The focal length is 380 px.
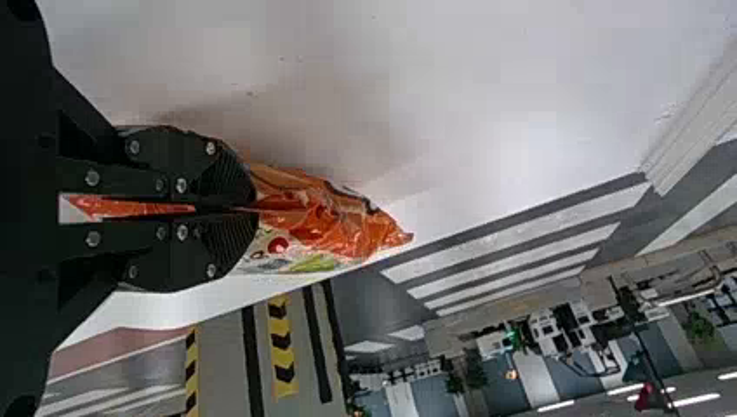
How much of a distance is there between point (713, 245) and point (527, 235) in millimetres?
3964

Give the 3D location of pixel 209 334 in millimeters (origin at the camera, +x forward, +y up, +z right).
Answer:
(2419, -823, -1062)

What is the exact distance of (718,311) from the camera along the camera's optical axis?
10.49 meters

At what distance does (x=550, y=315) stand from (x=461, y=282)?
195.02 inches

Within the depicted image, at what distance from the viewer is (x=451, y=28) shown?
0.782ft

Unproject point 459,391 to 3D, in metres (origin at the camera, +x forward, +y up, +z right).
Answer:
(12.547, -6.187, 2.847)

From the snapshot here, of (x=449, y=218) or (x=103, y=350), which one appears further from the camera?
(x=103, y=350)

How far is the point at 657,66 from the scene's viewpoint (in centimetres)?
32.4

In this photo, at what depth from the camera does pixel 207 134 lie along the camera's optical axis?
0.27 meters

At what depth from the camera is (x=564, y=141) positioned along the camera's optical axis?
401 mm

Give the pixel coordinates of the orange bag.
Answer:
(322,223)

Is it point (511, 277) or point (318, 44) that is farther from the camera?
point (511, 277)

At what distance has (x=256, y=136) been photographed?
28.4 centimetres

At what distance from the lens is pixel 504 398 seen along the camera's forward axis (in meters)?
12.19

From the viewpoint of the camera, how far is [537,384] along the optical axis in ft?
39.74

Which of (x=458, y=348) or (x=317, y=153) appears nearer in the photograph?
(x=317, y=153)

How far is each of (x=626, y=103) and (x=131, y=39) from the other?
408mm

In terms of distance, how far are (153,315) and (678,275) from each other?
9644 millimetres
